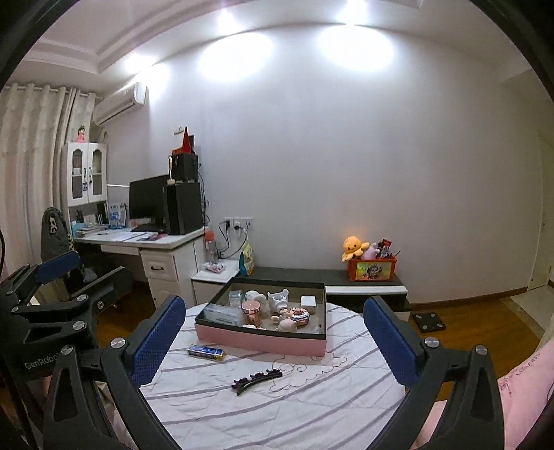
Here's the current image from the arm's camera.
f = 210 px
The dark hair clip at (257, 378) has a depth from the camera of 0.3 meters.
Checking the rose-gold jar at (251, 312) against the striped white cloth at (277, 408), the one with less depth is the striped white cloth.
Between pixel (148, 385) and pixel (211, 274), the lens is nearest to pixel (148, 385).
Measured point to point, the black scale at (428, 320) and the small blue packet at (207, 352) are 1.7 meters apart.
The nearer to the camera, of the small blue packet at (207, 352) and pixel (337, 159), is the small blue packet at (207, 352).
